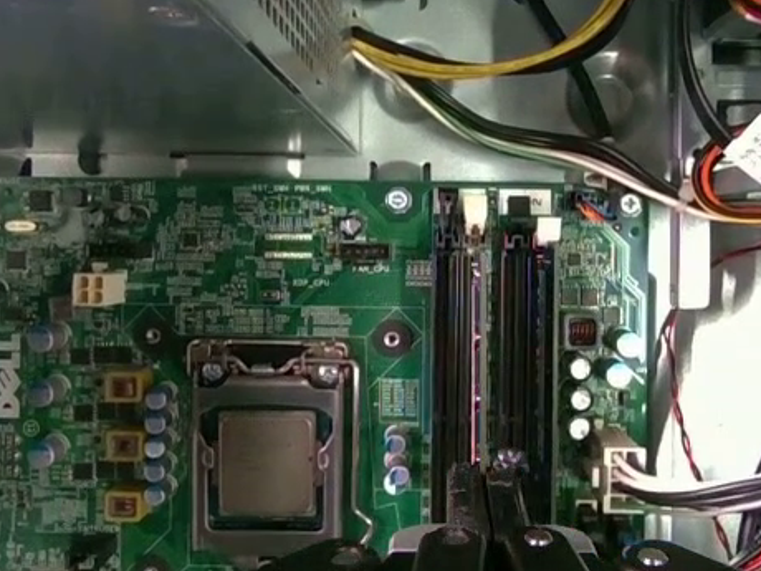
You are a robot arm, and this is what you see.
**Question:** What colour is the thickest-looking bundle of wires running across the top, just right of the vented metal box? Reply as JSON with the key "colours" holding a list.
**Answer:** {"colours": ["yellow", "black"]}

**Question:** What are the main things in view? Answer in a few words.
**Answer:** Circuit board, processor, memory slots, capacitors, cables, metal case, gripper

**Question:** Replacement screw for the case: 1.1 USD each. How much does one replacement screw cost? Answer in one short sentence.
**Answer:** One replacement screw costs 1.1 USD.

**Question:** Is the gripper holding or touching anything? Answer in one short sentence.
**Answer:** The gripper's closed fingers are over the lower end of the memory slots, but it isn't clear whether they are touching or holding anything.

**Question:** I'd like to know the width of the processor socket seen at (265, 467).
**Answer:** Probably around 0.030 metres.

